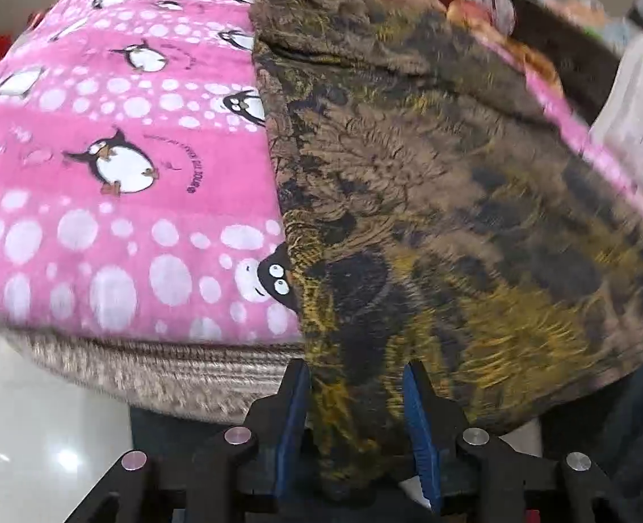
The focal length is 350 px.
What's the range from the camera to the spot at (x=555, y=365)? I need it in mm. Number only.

162

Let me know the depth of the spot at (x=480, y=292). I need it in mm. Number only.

176

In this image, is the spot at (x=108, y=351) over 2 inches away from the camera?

Yes

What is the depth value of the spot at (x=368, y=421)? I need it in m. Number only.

0.131

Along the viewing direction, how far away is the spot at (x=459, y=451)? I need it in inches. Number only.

2.7

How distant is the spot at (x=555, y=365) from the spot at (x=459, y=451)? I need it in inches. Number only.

5.5

